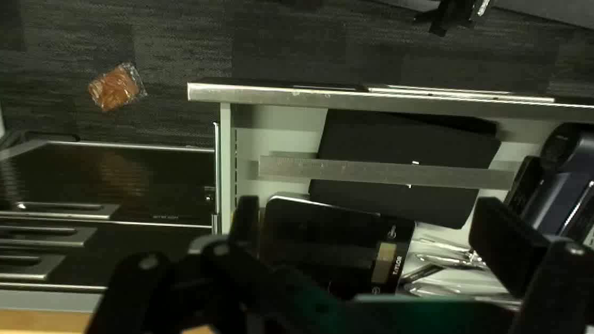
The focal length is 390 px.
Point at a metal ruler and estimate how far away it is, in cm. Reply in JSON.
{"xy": [276, 166], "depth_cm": 48.8}
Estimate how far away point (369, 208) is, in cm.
51.7
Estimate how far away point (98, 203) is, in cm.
75.3
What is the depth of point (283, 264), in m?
0.56
